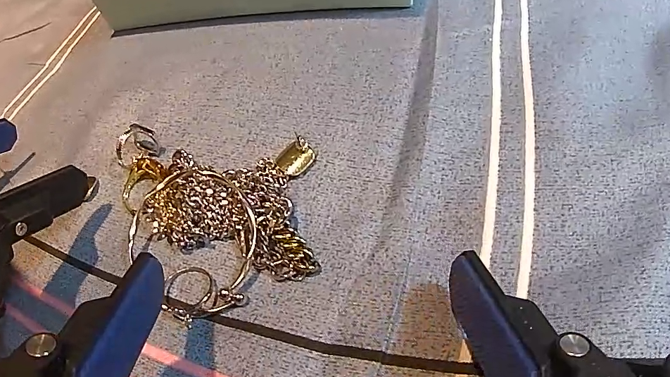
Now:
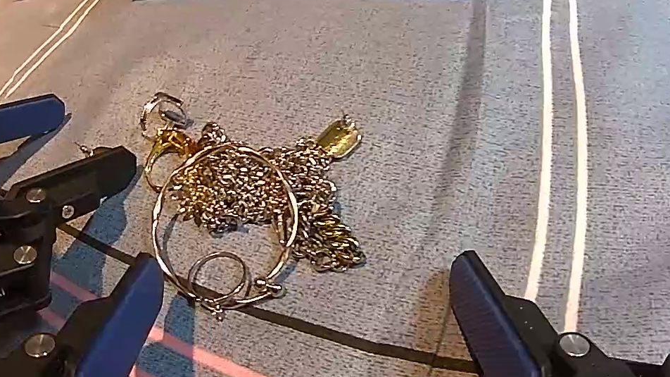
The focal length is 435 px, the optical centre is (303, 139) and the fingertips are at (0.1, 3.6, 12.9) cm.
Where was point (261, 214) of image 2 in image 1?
[226, 231]
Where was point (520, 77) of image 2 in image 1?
[469, 87]
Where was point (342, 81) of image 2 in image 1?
[299, 104]
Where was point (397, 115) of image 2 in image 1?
[350, 133]
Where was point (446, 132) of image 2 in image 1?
[396, 146]
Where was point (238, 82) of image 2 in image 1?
[205, 110]
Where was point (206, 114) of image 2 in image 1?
[176, 142]
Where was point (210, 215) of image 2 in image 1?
[179, 234]
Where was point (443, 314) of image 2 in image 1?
[393, 313]
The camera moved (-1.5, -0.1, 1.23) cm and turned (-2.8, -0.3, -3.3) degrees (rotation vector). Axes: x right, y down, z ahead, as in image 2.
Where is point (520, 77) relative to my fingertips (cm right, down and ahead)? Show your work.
In image 1: (469, 87)
Lens distortion: too large to triangulate
Depth by eye ≈ 15.4 cm
Right of the camera ≈ 8.5 cm
Down from the camera ≈ -2.4 cm
Offset = (right, down, depth) - fingertips = (8.5, -2.4, 15.4) - (0.1, 3.6, 12.9) = (8.4, -6.0, 2.5) cm
Between the fingers? no
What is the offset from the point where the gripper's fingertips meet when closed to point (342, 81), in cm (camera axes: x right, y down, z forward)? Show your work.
In image 1: (299, 104)
Lens distortion: small
Corrected for the turn = (299, 104) rotated by (2.8, 0.3, 3.3) degrees = (304, 82)
Shift in x = 304 - 342 = -38 px
Pixels from centre = 304 - 303 = 1 px
Depth = (focal length * move right - pixels from centre * move ahead) / shift = (435 * (-1.5) - 1 * 1.23) / (-38) = (-652.5 - 1.23) / (-38) = -653.73 / (-38) = 17.2 cm
Right of the camera = (x - centre x) * depth / focal length = (342 - 303) * 17.2 / 435 = 1.5 cm
Down from the camera = (y - centre y) * depth / focal length = (81 - 139) * 17.2 / 435 = -2.3 cm
Offset = (right, down, depth) - fingertips = (1.5, -2.3, 17.2) - (0.1, 3.6, 12.9) = (1.4, -5.9, 4.3) cm
Between the fingers? no
